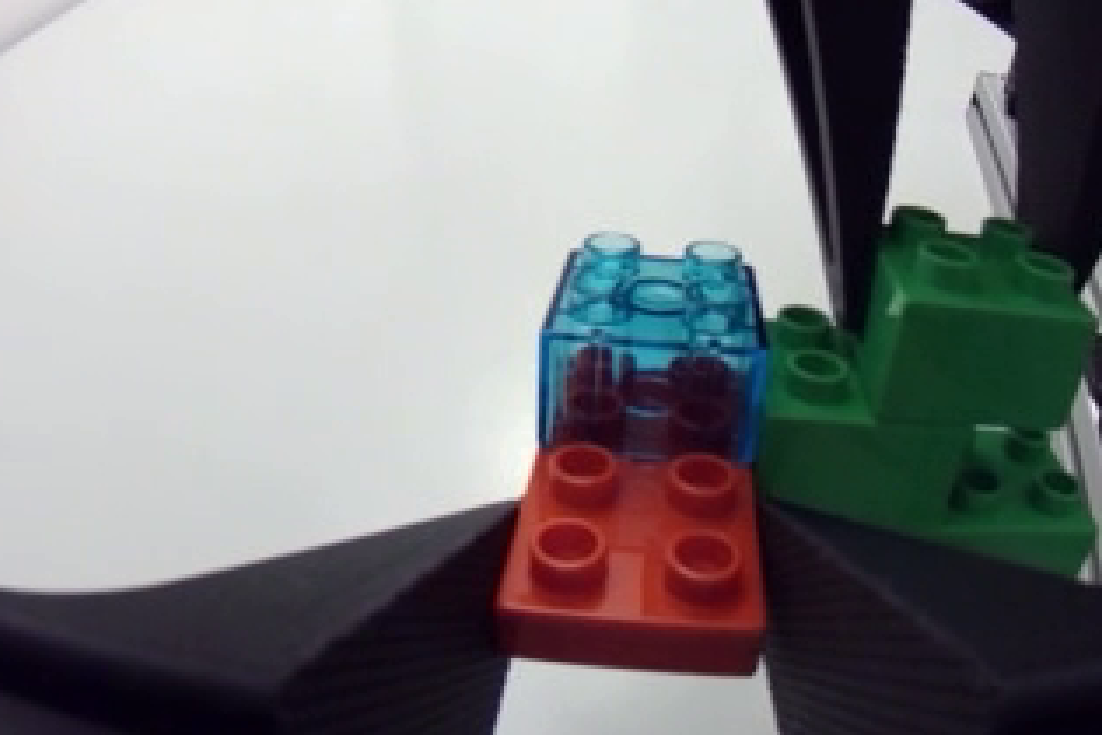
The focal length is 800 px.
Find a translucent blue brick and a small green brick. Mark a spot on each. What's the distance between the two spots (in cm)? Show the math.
Translucent blue brick: at (655, 369), depth ≈ 11.0 cm
Small green brick: at (984, 327), depth ≈ 10.0 cm
Gap in the image plane ≈ 4.5 cm
Depth gap = 11.0 - 10.0 = 1.0 cm
Total distance = sqrt(gap in the image plane^2 + depth gap^2) = sqrt(4.5^2 + 1.0^2) = 4.6 cm
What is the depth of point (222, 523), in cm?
25.2
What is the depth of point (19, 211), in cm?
38.3
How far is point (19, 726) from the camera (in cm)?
3.3
